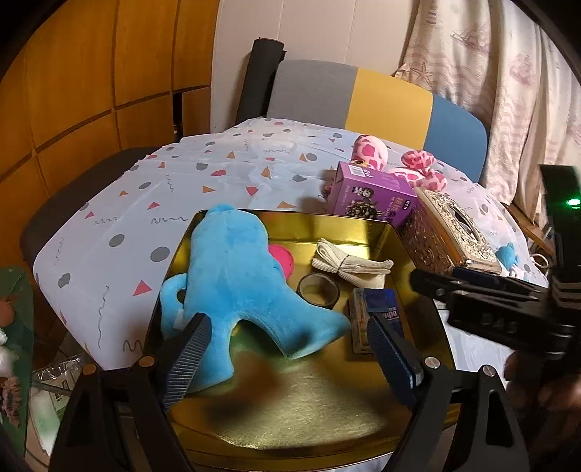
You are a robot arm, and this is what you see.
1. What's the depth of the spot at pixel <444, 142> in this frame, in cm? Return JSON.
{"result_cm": 75}
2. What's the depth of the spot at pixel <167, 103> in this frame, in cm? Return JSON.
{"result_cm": 80}
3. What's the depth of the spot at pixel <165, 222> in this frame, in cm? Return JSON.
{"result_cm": 33}
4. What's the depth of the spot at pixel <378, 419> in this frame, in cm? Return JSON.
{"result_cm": 16}
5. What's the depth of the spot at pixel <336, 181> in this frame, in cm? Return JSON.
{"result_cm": 31}
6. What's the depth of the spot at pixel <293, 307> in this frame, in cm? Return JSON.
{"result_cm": 18}
